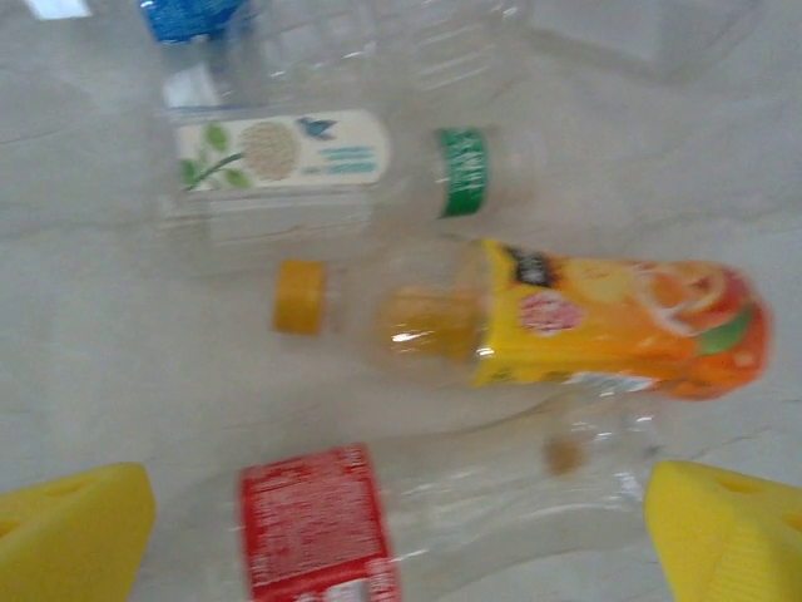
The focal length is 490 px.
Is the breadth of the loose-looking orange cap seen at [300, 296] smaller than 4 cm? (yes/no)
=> Yes.
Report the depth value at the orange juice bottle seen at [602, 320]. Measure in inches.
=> Roughly 7.5 in.
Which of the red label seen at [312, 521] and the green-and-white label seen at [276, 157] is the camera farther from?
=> The green-and-white label.
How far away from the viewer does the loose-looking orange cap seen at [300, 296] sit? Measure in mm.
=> Roughly 187 mm.
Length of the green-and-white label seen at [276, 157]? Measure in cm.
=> Roughly 7.8 cm.
